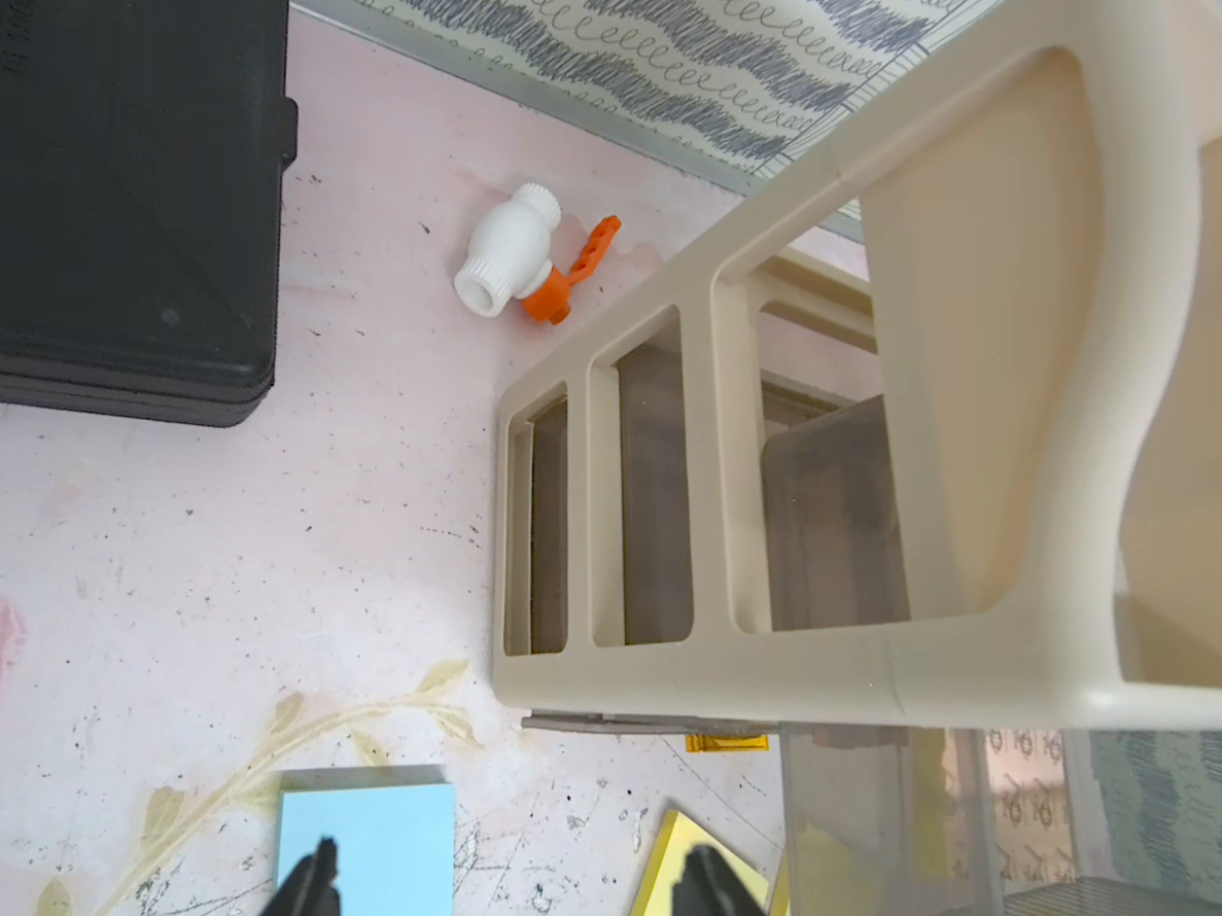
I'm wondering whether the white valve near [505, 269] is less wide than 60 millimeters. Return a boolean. true
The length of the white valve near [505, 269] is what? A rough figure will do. 3 inches
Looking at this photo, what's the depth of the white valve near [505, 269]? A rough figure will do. 15 inches
